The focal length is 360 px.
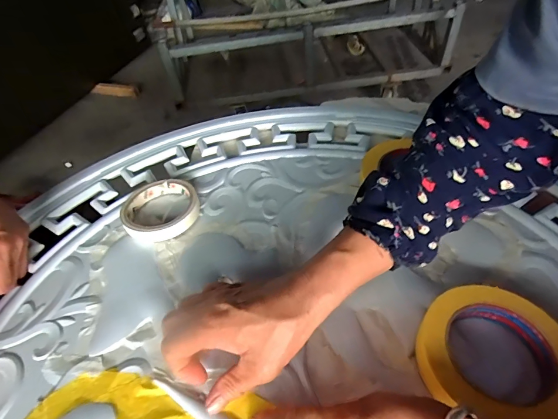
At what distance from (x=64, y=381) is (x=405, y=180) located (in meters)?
0.34

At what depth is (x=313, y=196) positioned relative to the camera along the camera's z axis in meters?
0.45

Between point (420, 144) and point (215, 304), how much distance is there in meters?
0.22

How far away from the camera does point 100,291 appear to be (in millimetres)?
387

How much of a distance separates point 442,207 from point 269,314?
16.5 centimetres

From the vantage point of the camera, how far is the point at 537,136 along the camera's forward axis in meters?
0.27

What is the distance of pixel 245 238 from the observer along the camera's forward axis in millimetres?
413

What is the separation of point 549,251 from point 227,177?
38.3 cm

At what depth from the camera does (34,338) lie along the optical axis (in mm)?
356

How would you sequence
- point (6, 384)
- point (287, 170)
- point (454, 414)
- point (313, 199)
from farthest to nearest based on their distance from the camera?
1. point (287, 170)
2. point (313, 199)
3. point (6, 384)
4. point (454, 414)

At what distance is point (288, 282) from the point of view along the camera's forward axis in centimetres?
29.0

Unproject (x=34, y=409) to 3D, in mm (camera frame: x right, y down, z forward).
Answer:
(-207, 170, 307)

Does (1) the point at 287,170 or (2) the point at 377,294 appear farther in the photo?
(1) the point at 287,170

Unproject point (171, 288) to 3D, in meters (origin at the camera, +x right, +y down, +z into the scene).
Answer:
(-0.112, 0.082, 0.377)

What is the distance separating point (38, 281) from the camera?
40.7 centimetres

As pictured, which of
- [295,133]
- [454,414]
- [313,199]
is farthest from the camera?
[295,133]

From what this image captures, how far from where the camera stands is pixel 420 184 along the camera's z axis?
0.961 feet

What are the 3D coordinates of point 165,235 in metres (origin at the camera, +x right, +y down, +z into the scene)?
(-0.134, 0.030, 0.426)

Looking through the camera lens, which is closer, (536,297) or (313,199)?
(536,297)

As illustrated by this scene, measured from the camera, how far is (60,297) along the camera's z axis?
1.274 ft

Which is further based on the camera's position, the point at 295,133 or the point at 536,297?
the point at 295,133

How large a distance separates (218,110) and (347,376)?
227.1cm

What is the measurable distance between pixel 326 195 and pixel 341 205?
2.8cm
